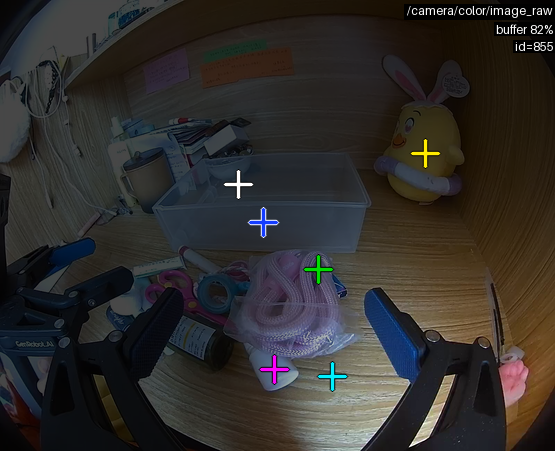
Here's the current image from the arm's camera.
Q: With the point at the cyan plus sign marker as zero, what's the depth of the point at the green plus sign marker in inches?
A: Something like 1.9 inches.
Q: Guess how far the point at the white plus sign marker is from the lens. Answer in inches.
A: Approximately 15.3 inches.
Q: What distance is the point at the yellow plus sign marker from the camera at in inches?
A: 9.4 inches from the camera.
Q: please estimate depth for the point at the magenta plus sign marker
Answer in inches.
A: Roughly 5.2 inches from the viewpoint.
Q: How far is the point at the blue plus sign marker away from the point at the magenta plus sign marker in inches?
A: Estimated: 6.0 inches.
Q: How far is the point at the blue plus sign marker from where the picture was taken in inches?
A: 9.4 inches.
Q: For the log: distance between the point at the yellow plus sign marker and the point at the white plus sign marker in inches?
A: That's roughly 12.7 inches.
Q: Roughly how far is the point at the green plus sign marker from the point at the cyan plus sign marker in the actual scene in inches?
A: That's roughly 3.8 inches.
